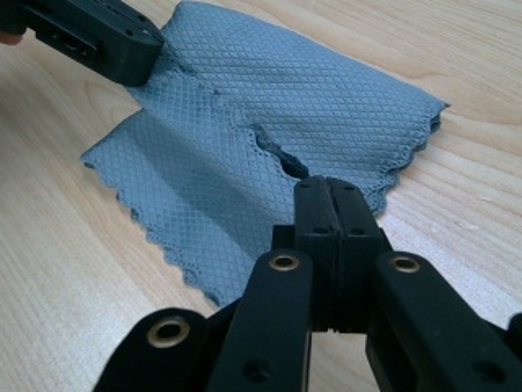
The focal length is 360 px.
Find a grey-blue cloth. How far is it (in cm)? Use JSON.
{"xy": [268, 113], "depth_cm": 13.9}
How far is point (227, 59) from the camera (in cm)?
14.3
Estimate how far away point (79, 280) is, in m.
0.145
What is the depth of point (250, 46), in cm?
14.7
